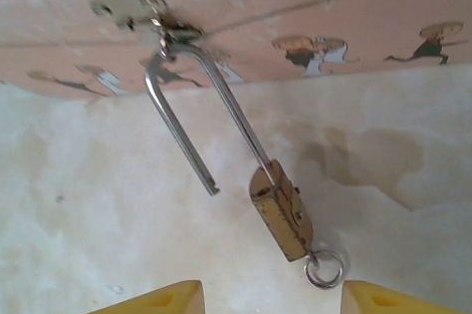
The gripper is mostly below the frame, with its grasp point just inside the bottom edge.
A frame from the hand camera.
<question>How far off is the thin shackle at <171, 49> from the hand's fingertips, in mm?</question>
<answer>That's about 82 millimetres.</answer>
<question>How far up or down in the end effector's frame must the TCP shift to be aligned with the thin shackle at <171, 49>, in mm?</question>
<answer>It's 47 millimetres up.</answer>
